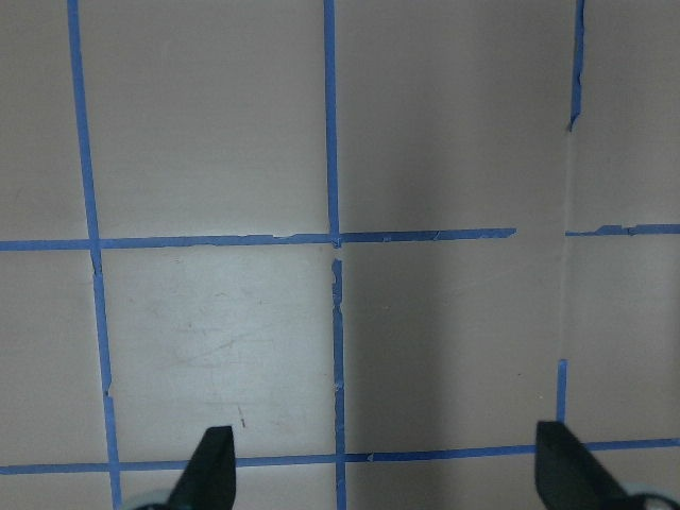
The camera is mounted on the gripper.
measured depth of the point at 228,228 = 49.3 cm
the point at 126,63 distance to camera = 46.7 cm
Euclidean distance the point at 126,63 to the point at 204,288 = 22.8 cm
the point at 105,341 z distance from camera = 50.3 cm
